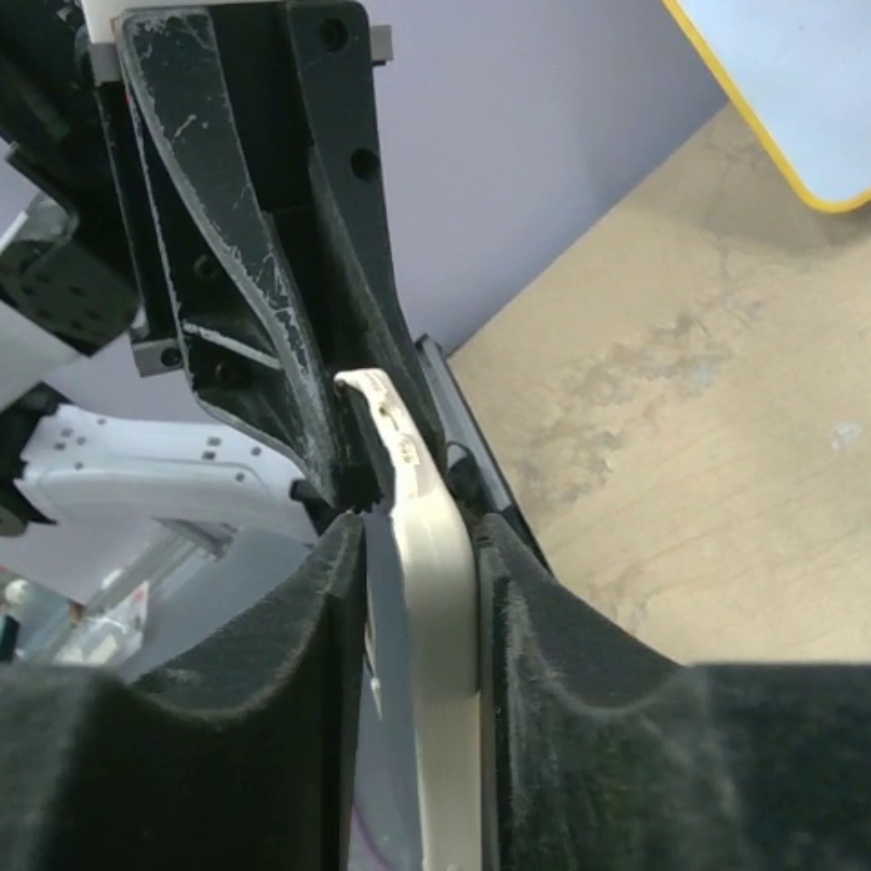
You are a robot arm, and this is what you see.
Prompt: Determine the left-right offset of the case near 438,581 from the fingertips. Answer in a sentence.
Response: I need to move sideways to line up with the case near 438,581, and the move is 0.3 centimetres right.

